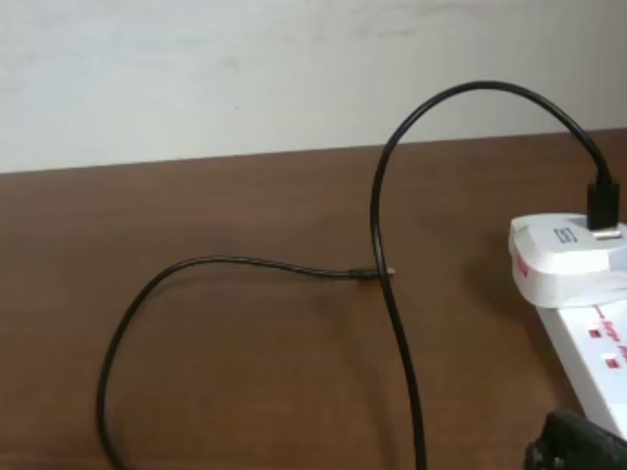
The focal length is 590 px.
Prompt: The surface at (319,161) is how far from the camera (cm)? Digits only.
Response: 60.5

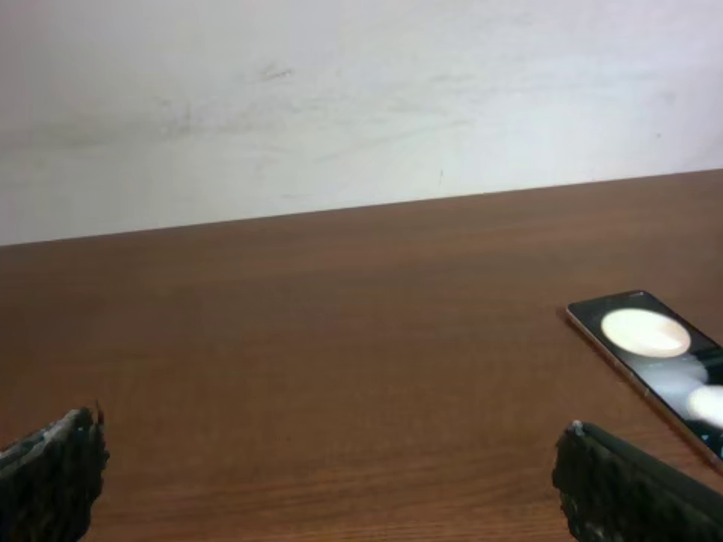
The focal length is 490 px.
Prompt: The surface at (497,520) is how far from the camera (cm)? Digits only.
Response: 25.9

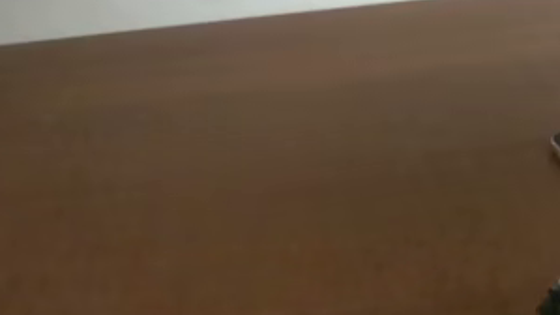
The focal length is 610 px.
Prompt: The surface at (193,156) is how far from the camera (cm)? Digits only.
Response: 43.3

